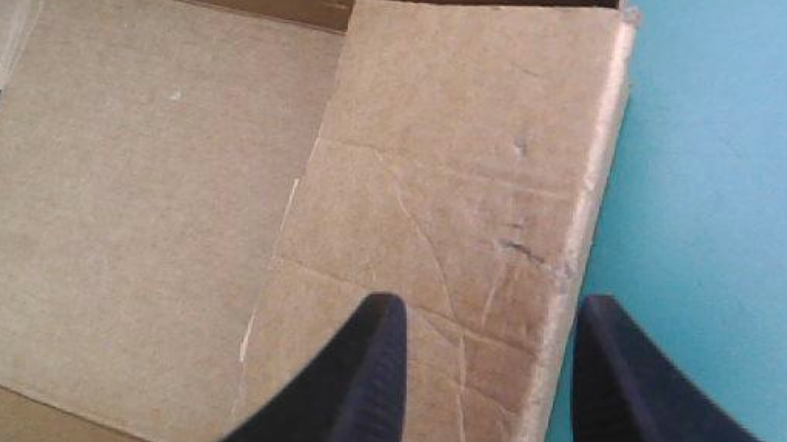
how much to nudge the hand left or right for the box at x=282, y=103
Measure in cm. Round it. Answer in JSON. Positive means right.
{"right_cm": -8}
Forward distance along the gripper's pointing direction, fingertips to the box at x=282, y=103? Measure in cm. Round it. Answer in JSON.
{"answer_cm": 18}
